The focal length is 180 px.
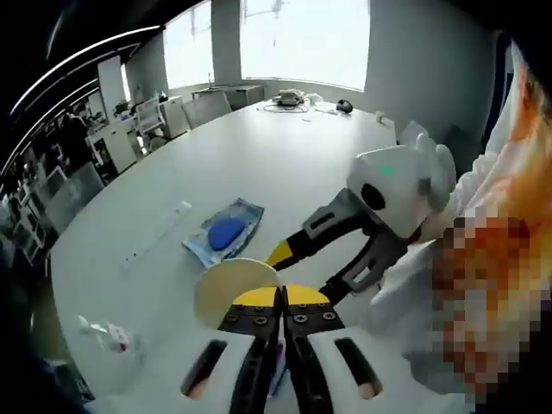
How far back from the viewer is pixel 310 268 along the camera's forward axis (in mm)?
382

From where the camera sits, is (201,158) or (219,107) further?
(219,107)

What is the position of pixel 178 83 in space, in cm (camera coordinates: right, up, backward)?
(-224.8, 264.8, -283.3)

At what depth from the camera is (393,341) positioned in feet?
0.80

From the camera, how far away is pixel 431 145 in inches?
3.72

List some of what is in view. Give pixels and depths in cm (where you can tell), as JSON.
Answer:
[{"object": "small crumpled wrapper", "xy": [108, 336]}, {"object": "long thin strip", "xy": [155, 244], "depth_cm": 40.9}, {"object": "paper cup", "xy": [233, 289], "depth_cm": 12.3}, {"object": "table", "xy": [260, 165], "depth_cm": 67.9}]

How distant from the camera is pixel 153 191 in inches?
22.57

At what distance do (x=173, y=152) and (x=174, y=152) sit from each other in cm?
1.1

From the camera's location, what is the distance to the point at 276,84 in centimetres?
206.6

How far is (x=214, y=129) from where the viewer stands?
97.8 cm

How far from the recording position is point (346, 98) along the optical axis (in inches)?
70.26

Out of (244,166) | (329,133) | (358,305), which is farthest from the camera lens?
(329,133)

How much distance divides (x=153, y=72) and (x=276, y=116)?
14.989ft

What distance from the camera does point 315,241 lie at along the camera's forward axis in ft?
0.59

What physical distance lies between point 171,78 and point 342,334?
474.7 cm

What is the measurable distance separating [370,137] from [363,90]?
1199 mm

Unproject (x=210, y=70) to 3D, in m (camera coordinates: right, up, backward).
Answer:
(-1.222, 2.334, -2.350)

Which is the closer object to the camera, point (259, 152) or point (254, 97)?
point (259, 152)
